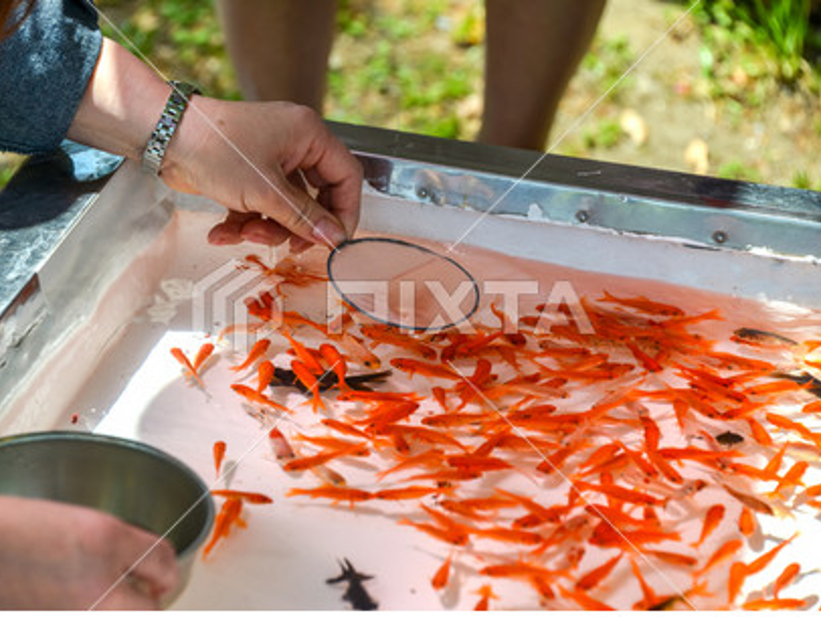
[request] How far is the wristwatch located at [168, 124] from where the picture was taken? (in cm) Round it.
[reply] The camera is 84 cm from the wristwatch located at [168, 124].
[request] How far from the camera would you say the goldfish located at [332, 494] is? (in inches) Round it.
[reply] Approximately 30 in.
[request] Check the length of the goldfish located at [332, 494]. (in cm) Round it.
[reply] Roughly 4 cm at its longest.
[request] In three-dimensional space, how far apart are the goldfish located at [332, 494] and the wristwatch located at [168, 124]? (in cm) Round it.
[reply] It comes to 23 cm.
